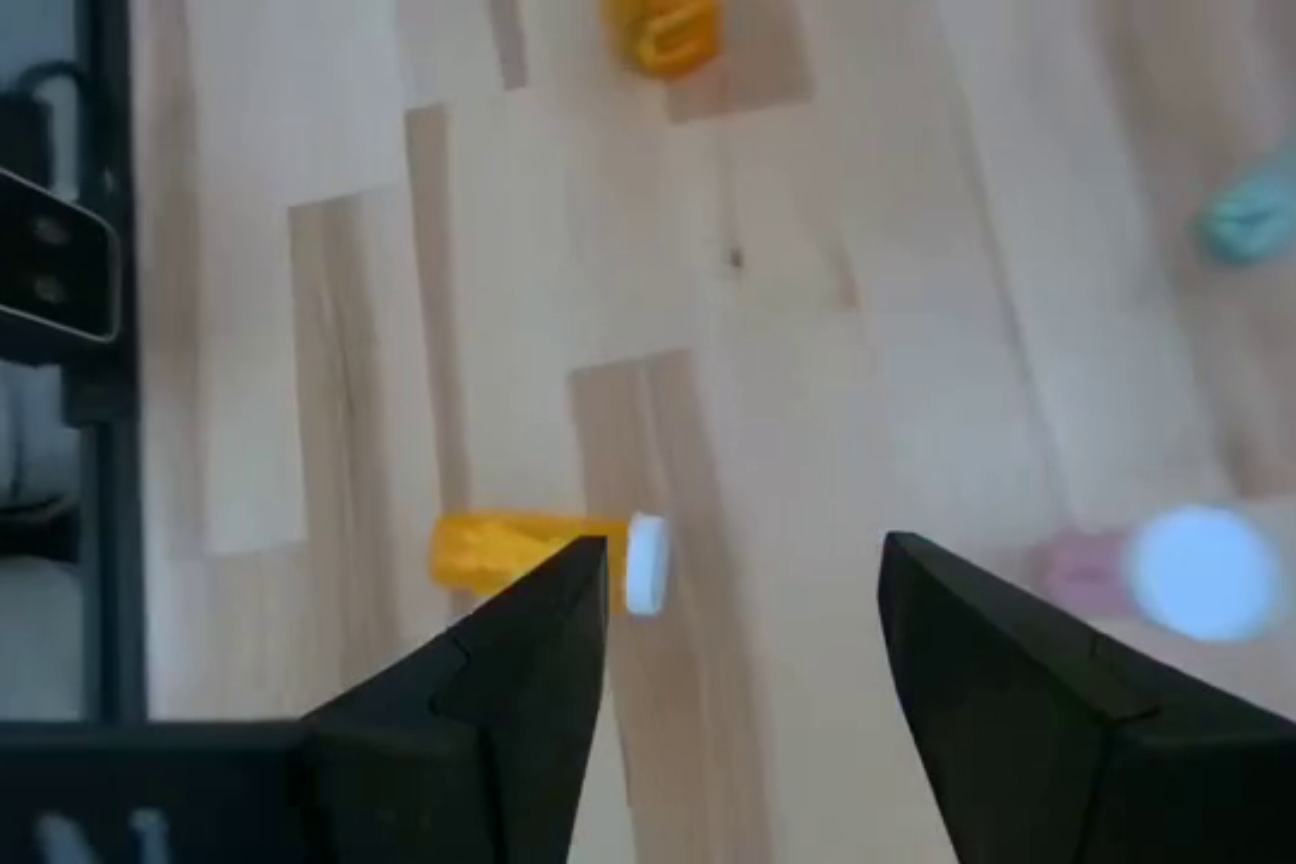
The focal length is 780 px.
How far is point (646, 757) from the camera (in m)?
0.215
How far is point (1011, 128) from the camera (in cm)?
23.6
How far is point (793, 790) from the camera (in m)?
0.209
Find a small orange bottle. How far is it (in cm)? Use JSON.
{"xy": [678, 44], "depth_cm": 24.2}
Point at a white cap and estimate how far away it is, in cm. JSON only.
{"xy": [1201, 562], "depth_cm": 15.0}
